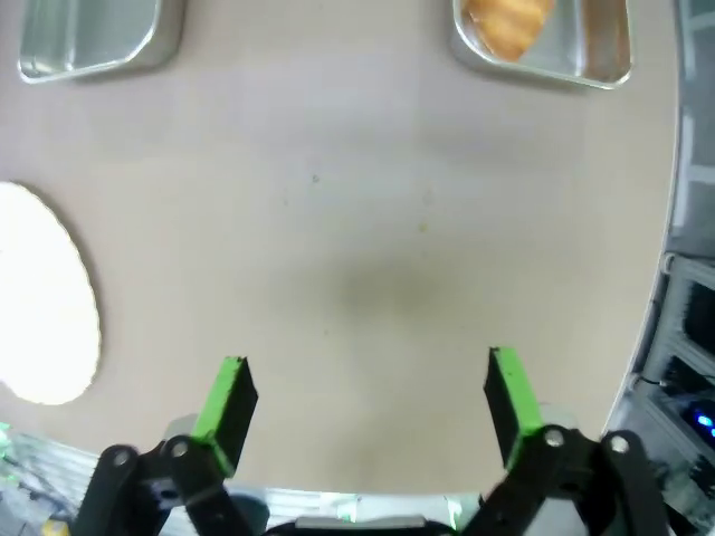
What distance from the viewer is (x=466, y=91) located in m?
0.249

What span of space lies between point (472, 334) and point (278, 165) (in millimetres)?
181

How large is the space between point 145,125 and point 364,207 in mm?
184

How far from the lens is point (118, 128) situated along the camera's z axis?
0.275 m

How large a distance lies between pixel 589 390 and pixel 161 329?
1.140ft

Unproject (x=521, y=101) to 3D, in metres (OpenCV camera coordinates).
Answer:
(0.117, -0.124, 0.247)

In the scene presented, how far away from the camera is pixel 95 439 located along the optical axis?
0.342m

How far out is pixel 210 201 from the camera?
285 millimetres

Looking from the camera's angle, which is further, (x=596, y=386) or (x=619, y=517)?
(x=596, y=386)

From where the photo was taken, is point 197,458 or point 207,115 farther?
point 207,115

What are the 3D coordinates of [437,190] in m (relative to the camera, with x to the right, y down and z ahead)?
(0.058, -0.061, 0.265)

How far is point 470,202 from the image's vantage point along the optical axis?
0.865 ft

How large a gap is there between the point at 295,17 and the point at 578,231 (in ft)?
0.828

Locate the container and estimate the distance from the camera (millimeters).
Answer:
[547, 44], 235 millimeters

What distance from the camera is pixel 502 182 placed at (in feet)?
0.845

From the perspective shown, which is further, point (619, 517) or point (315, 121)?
point (315, 121)

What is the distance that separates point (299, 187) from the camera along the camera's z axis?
10.87 inches

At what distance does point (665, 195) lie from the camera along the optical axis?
24.3 centimetres
